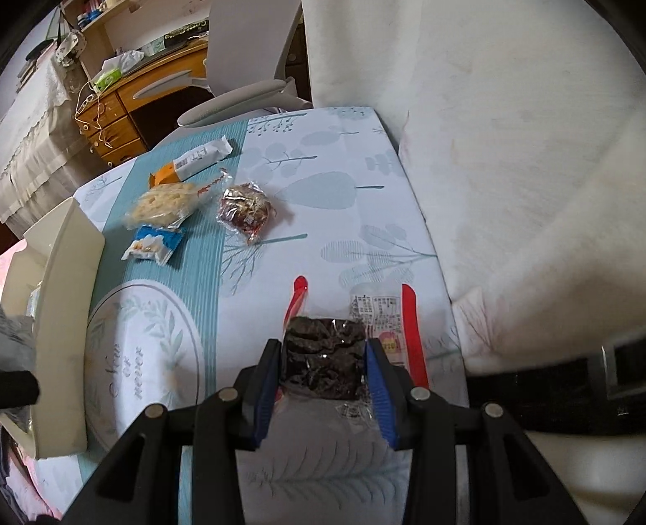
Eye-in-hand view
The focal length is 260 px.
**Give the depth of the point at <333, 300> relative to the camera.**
20.8 centimetres

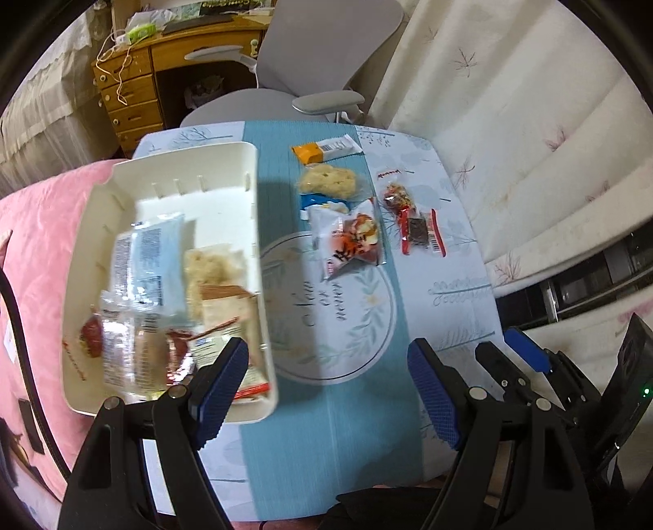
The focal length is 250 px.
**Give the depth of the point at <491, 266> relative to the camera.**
38.3 centimetres

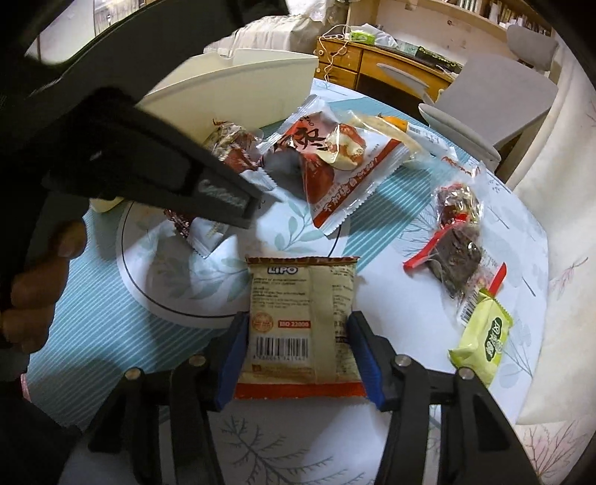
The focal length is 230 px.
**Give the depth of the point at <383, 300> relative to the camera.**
13.8 centimetres

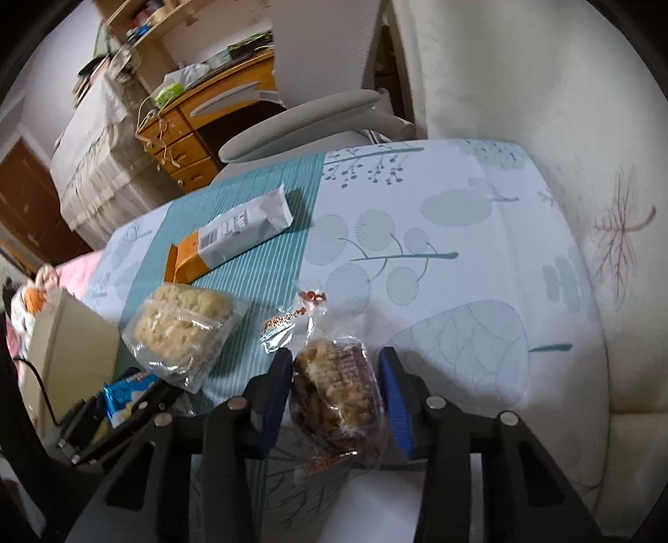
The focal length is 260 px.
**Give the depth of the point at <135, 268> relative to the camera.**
24.8 centimetres

